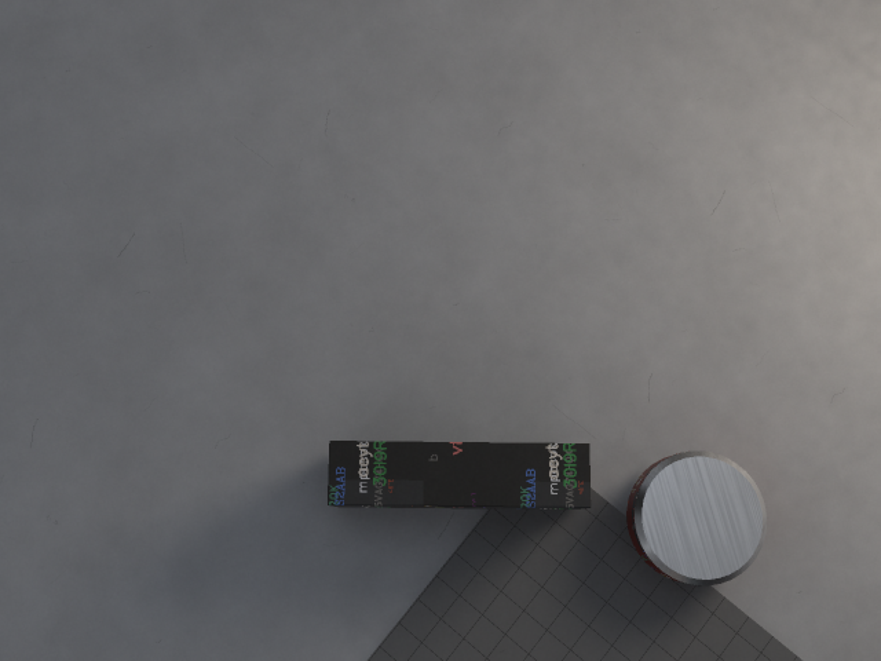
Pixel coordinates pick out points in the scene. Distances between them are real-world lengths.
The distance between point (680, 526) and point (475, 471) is 0.140m.
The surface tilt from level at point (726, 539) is 0°.
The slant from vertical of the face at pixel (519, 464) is 90°.
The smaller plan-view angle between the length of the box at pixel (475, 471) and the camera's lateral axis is 1°.
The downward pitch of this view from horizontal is 79°.
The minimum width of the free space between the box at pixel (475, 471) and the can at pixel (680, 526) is 0.034m.
